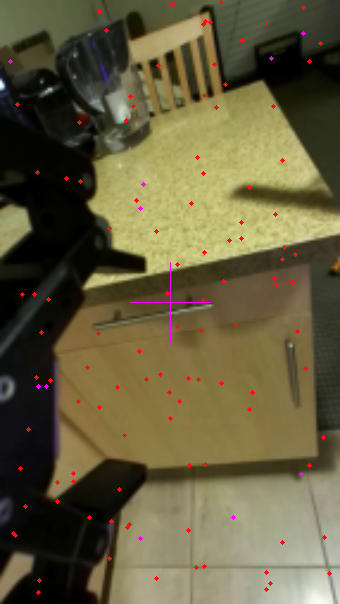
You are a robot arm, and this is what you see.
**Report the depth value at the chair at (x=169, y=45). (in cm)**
roughly 122.3 centimeters

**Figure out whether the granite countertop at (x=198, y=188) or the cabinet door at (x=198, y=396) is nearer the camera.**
the granite countertop

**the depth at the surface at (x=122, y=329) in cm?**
roughly 63.1 centimeters

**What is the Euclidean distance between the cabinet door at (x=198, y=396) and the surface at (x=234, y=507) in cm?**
roughly 47.0 centimeters

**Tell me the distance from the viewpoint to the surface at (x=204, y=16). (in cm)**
roughly 116.7 centimeters

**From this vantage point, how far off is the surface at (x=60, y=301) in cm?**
roughly 8.9 centimeters

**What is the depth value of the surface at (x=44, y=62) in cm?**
roughly 136.0 centimeters

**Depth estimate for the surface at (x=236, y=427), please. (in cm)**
roughly 86.4 centimeters

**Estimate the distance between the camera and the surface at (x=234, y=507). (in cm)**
roughly 101.0 centimeters

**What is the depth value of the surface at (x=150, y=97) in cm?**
roughly 118.9 centimeters

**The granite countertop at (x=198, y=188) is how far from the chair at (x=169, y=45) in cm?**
roughly 90.8 centimeters

